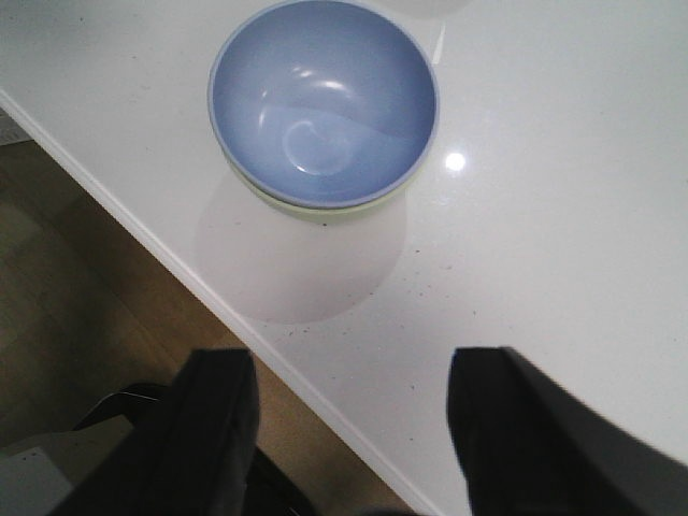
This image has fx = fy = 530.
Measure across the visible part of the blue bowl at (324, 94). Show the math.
True span ~ 13.4 cm
Opposite edges: (209, 104), (436, 104)
Span in pixels = 436 - 209 = 227 px
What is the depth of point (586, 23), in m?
0.43
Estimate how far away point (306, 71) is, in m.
0.36
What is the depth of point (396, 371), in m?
0.32
